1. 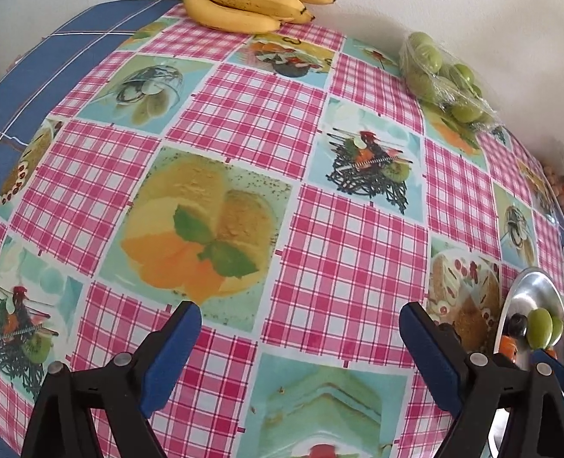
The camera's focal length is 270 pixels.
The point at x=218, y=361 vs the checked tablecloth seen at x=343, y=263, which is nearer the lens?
point at x=218, y=361
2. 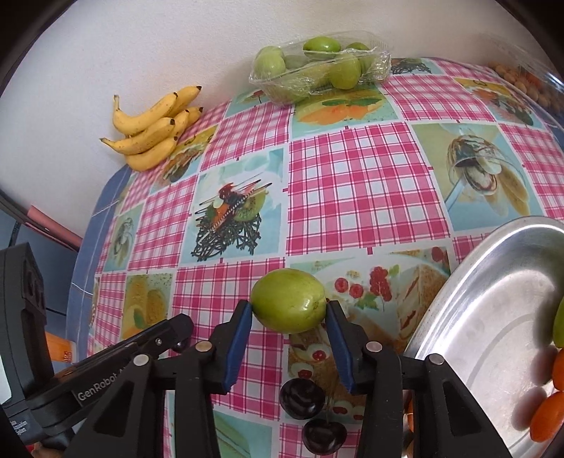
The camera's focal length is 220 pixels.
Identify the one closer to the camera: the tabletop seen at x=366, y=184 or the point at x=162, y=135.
tabletop seen at x=366, y=184
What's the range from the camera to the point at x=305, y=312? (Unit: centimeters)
10.7
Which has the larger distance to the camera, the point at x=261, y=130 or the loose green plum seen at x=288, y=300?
point at x=261, y=130
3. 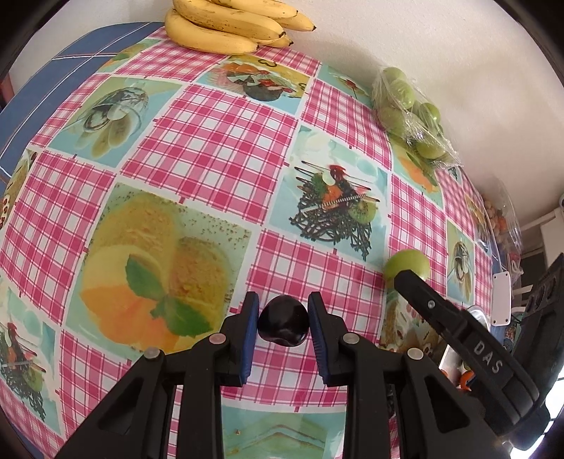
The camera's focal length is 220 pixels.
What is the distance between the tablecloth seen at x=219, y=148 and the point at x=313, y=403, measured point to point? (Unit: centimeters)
21.9
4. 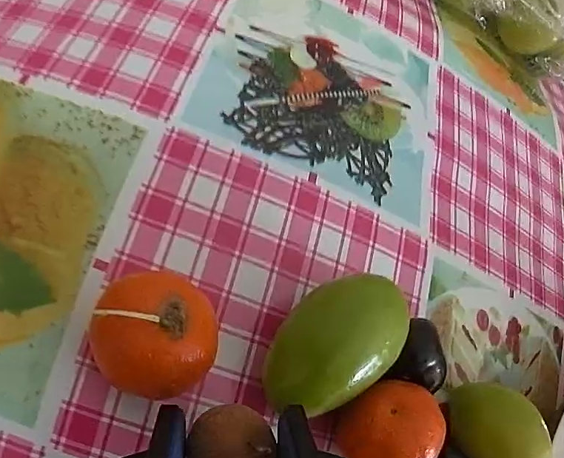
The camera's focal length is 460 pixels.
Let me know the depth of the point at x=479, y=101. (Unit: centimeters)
26.7
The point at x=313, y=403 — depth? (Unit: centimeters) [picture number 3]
13.3
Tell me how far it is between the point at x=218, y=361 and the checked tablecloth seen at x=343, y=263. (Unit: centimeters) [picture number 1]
11.2
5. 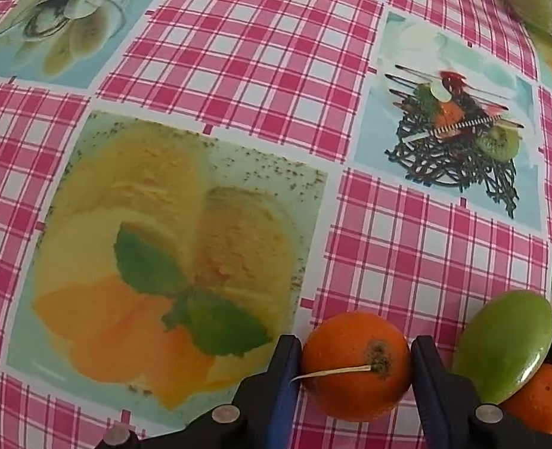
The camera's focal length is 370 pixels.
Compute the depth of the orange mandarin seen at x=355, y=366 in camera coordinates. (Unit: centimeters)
10.0
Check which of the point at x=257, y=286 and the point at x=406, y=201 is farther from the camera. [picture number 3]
point at x=406, y=201
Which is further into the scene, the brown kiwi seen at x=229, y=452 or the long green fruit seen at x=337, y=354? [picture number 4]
long green fruit
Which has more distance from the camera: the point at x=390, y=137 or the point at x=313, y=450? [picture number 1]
point at x=390, y=137
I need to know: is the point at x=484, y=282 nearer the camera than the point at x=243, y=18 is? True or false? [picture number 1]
True
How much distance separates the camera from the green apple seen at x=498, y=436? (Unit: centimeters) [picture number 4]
14.8
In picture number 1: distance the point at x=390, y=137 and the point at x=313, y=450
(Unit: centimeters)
29.6
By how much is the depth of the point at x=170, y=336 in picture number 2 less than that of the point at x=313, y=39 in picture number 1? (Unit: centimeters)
18.6
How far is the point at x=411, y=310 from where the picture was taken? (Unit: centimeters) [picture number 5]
14.3
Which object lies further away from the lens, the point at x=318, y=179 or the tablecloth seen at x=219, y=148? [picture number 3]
point at x=318, y=179
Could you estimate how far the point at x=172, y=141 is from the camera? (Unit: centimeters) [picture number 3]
15.0
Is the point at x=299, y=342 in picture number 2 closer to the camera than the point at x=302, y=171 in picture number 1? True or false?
True
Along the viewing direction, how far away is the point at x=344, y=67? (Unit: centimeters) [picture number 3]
27.4
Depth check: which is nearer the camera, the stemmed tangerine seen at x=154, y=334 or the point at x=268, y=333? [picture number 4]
stemmed tangerine seen at x=154, y=334
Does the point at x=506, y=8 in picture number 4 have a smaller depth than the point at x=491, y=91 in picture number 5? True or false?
False
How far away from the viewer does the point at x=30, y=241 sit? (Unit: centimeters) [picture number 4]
13.6
